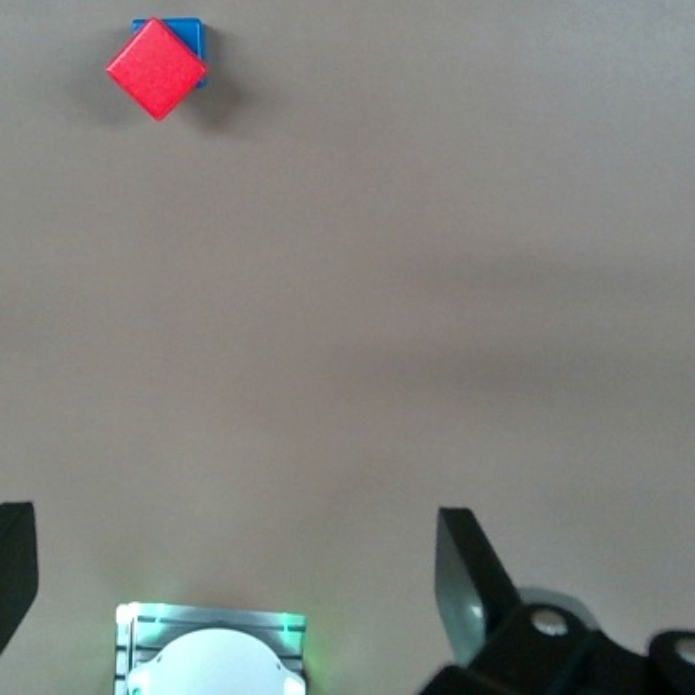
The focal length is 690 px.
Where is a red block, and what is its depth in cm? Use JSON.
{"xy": [156, 69], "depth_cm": 46.2}
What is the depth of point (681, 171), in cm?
58.7
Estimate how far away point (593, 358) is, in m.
0.636
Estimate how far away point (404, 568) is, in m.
0.697
